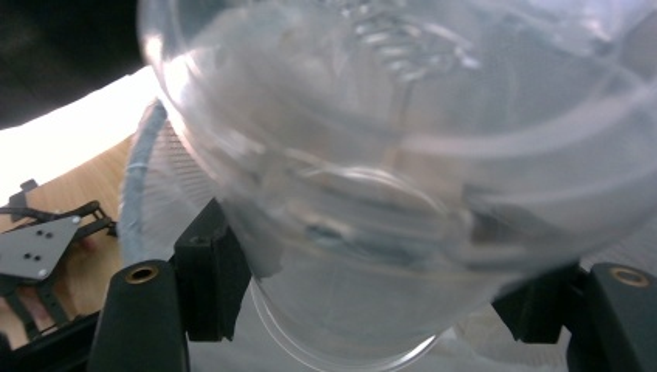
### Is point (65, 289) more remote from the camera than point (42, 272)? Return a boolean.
True

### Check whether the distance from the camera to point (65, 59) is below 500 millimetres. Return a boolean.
False

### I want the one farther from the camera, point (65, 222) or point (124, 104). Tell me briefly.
Point (124, 104) is further.

